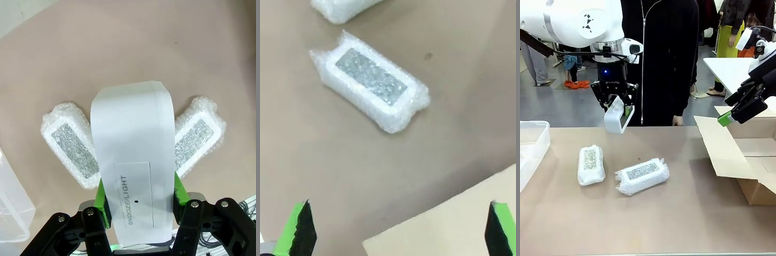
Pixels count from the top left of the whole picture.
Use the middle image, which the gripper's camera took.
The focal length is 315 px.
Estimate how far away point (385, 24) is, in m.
0.55
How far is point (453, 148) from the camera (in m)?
0.47
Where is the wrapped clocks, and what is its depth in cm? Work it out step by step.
Position in the image: (373, 82)
Endpoints: (331, 51), (413, 114)
Apparent span = √((413 - 331)² + (114 - 51)²) = 103 px
Real span ≈ 15.7 cm
Distance from the camera = focal length · real span / apparent span = 315 · 15.7 / 103 = 48.0 cm
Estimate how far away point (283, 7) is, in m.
0.56
